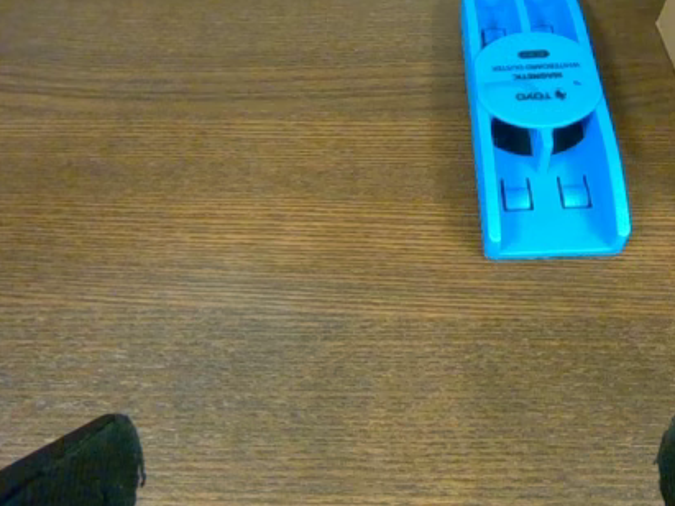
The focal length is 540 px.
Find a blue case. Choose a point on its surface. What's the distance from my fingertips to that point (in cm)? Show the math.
Where the fingertips would meet: pixel (401, 439), depth ≈ 9.5 cm
Blue case: pixel (554, 201), depth ≈ 20.6 cm
Forward = object depth − fingertip depth = 20.6 − 9.5 = 11.1 cm
Right of the fingertips ≈ 5.8 cm
Down from the fingertips ≈ -5.3 cm
Total distance = √(forward² + right² + down²) = √(11.1² + 5.8² + (-5.3)²) = 13.6 cm
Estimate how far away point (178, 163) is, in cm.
23.5
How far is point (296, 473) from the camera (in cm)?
17.2
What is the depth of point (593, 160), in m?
0.203
